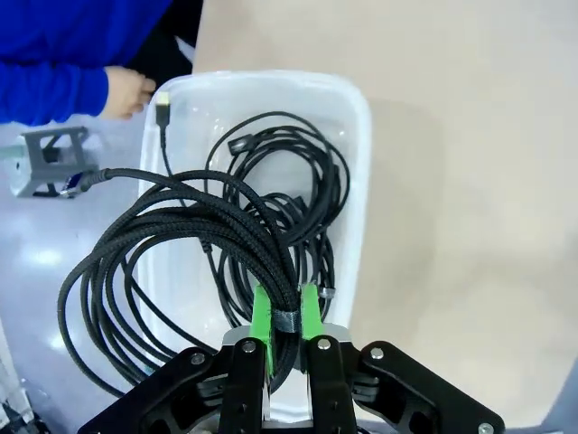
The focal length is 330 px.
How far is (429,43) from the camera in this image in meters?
0.317

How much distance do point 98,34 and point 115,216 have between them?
1.328 m

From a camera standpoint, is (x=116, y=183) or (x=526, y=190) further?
(x=116, y=183)

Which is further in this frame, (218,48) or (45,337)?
(45,337)

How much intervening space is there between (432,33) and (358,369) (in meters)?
0.376

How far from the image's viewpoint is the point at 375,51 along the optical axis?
0.335 meters

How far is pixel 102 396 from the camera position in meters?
1.885

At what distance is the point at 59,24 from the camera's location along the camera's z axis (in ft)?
1.047

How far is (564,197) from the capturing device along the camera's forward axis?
300 millimetres

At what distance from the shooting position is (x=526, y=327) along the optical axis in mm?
333

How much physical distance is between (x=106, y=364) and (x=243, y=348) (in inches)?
87.81

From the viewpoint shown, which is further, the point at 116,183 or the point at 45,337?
the point at 45,337

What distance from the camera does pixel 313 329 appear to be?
0.119m

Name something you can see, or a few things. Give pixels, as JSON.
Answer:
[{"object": "coiled cable", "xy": [172, 262]}, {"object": "clear bin", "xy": [361, 163]}]

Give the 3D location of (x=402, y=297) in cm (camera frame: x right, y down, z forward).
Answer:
(13.7, 8.8, 36.9)

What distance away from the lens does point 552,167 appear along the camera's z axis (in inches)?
11.80

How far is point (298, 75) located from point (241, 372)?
23.4cm

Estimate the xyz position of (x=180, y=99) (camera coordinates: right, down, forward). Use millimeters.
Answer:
(-105, -121, 293)
